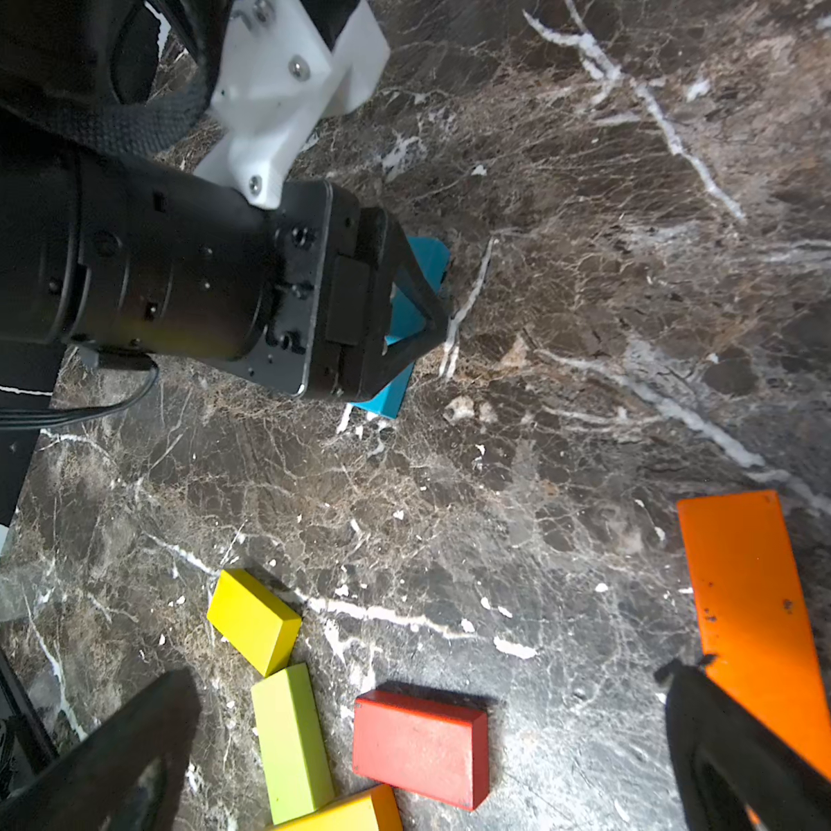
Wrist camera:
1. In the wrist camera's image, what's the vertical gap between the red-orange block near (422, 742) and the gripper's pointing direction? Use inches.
4.2 down
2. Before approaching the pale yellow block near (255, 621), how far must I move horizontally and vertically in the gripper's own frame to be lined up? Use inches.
3.7 to the left / 4.6 down
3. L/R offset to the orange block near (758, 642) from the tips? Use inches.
4.0 to the right
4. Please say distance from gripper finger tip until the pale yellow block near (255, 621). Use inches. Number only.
7.7
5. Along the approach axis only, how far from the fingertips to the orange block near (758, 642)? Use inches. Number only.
1.5
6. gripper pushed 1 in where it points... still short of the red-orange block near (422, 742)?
Yes.
